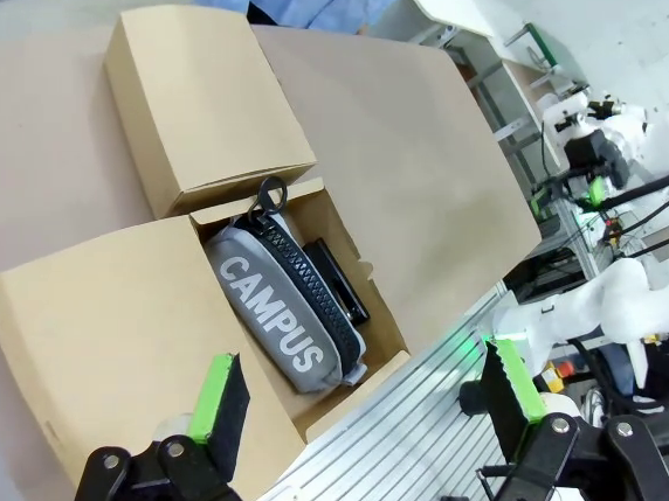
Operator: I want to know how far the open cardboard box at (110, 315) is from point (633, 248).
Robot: About 98.4 inches.
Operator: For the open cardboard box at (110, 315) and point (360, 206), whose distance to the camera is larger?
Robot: Point (360, 206).
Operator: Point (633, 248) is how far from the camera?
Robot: About 77.7 inches.
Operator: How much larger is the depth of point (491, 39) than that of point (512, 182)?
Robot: About 25.1 inches.
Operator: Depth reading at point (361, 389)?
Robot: About 17.1 inches.
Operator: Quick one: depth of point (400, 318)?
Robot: About 24.7 inches.
